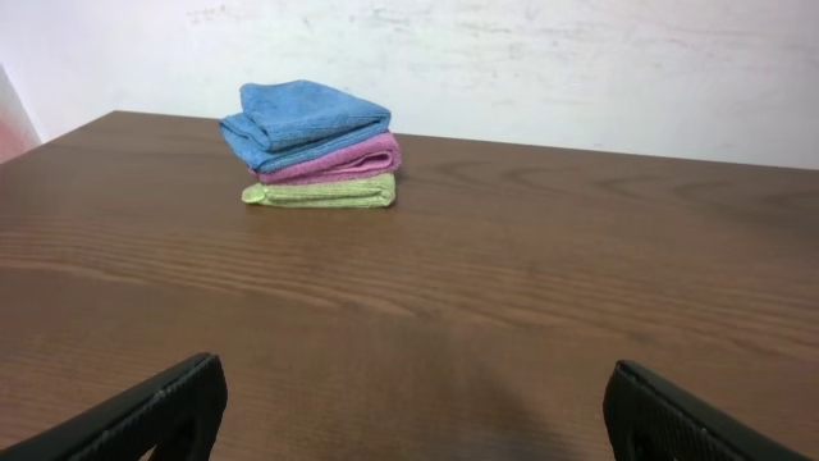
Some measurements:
Q: Moving left or right — which one takes the gripper away from the purple cloth at (367,159)?
A: Right
Q: Judging by the picture, is the gripper right of the green cloth at (367,192) or left of it?
A: Right
Q: gripper goes 200 millimeters forward, fingertips short of the green cloth at (367,192)?
A: Yes
